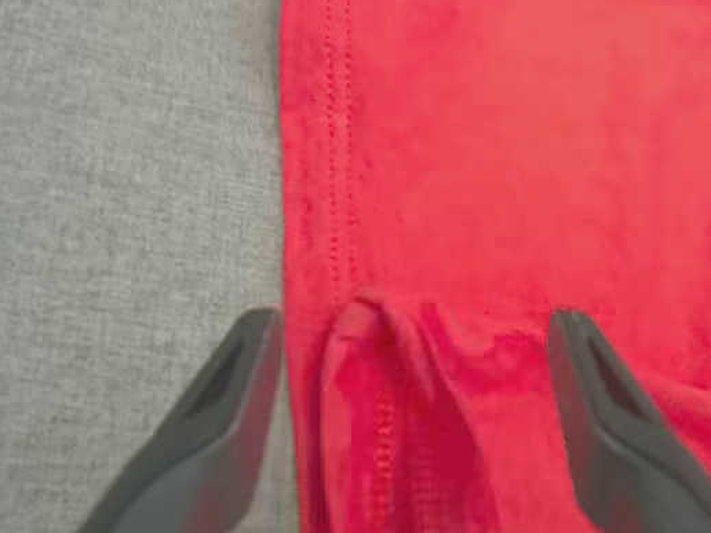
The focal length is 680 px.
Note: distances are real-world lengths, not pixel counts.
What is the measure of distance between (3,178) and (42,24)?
0.04 m

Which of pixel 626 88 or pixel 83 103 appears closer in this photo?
pixel 83 103

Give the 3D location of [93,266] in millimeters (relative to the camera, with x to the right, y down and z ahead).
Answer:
(-57, 0, 148)

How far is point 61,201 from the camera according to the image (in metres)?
0.15

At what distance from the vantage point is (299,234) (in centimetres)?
16.2

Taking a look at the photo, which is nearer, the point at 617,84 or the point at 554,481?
the point at 554,481

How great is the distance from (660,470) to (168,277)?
0.11 m

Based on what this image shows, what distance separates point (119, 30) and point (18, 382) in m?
0.09

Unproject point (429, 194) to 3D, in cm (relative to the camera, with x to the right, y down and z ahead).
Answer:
(2.0, -1.9, 17.6)

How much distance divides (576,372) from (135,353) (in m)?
0.09

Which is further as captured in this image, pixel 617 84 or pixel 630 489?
pixel 617 84

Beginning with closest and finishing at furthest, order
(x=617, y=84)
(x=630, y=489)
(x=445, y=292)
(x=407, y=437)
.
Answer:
1. (x=630, y=489)
2. (x=407, y=437)
3. (x=445, y=292)
4. (x=617, y=84)

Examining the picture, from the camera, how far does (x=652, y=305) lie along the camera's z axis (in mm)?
186

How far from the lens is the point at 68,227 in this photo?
0.492 ft

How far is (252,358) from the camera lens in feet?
0.30

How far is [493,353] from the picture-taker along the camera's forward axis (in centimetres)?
15.6

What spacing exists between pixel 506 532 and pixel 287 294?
0.238 ft

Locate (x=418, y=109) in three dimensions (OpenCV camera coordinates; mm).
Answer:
(18, -43, 184)

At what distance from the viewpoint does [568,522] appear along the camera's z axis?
5.90 inches

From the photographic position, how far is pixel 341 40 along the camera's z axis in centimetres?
17.9

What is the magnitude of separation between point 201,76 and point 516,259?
9.4 centimetres

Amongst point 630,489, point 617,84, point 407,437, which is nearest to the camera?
point 630,489

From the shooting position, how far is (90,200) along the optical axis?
153 millimetres
